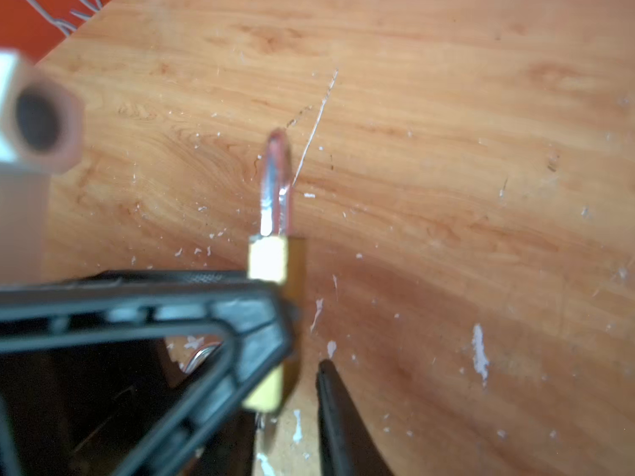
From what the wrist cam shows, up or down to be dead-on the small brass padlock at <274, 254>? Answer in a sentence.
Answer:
Per the wrist feed, pointing the jaws at the small brass padlock at <274, 254> needs a move up.
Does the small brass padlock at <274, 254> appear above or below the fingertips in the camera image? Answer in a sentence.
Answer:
In the camera image, the small brass padlock at <274, 254> is above the fingertips.
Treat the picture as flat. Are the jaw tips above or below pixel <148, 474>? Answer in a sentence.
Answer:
In the picture, the jaw tips are above pixel <148, 474>.
